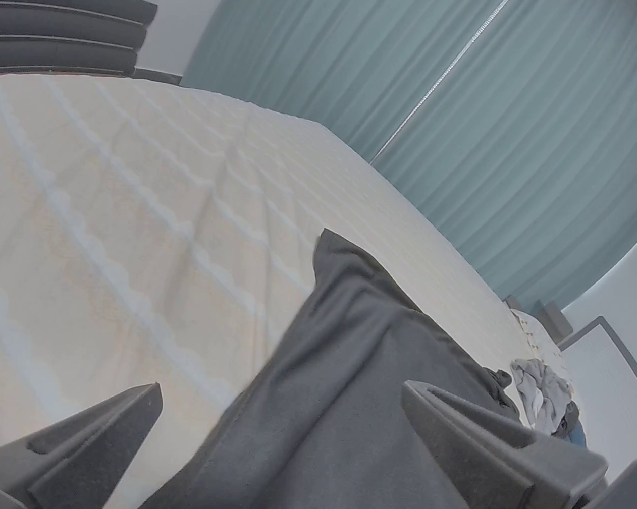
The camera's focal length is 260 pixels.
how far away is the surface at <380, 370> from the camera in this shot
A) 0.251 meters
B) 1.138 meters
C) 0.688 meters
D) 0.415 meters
A
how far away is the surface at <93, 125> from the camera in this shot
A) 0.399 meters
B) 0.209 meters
B
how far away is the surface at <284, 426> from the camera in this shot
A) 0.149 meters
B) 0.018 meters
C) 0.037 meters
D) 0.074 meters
A
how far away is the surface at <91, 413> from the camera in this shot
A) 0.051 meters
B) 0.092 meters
A
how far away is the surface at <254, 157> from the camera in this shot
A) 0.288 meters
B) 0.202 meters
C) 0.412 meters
C
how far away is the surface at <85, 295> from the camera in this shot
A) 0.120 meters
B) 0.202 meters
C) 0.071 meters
A
